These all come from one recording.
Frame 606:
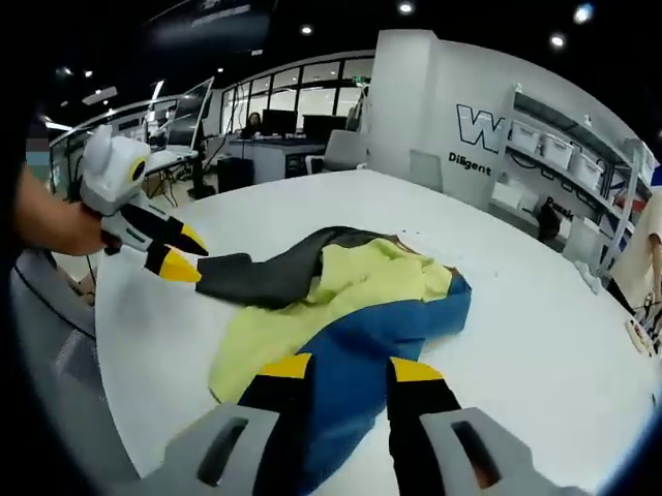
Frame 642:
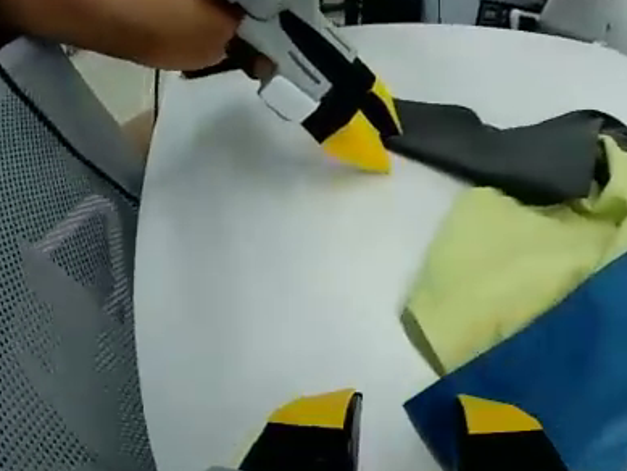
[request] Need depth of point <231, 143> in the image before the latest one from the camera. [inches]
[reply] Its depth is about 91.0 inches.
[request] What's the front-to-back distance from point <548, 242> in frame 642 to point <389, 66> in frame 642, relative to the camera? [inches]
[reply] 8.1 inches more distance.
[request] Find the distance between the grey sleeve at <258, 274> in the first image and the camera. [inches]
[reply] The depth is 11.0 inches.
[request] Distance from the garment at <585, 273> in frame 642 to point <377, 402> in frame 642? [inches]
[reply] Straight line: 4.8 inches.
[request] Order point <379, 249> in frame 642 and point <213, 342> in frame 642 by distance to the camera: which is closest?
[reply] Should be point <213, 342> in frame 642.
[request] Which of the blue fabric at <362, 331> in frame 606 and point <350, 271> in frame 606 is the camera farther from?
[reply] Point <350, 271> in frame 606 is the farther one.
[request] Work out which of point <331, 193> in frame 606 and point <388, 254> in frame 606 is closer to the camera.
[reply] Point <388, 254> in frame 606 is in front.
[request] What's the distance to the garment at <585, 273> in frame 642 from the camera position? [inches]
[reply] Roughly 5.2 inches.
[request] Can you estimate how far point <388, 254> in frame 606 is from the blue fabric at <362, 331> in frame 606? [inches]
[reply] About 7.9 inches.
